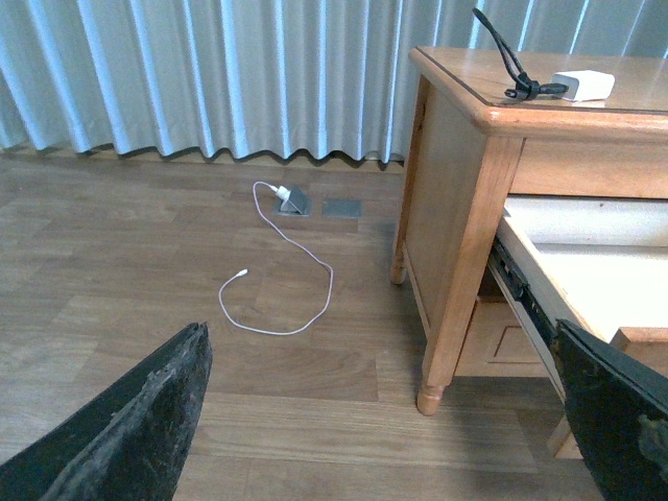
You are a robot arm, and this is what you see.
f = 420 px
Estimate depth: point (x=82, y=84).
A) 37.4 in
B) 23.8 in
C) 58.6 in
C) 58.6 in
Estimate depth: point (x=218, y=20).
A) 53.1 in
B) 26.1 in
A) 53.1 in
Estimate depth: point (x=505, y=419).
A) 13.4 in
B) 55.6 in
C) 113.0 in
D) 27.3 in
D) 27.3 in
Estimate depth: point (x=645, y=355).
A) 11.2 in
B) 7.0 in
A) 11.2 in
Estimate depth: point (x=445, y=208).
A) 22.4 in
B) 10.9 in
A) 22.4 in
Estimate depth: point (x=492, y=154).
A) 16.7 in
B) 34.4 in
A) 16.7 in
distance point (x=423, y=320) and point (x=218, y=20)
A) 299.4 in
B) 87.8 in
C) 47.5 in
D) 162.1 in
C) 47.5 in
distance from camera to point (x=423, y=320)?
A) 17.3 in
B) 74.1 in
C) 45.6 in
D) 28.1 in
D) 28.1 in
